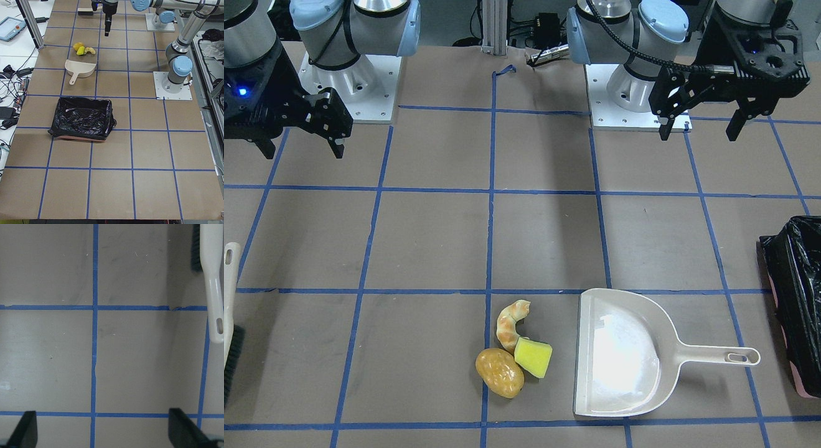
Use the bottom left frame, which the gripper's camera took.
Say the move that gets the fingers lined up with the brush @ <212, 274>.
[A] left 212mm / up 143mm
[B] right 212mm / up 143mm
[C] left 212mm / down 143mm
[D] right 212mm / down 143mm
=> [B]
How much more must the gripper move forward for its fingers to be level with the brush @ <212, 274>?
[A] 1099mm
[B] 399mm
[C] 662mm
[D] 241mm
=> [D]
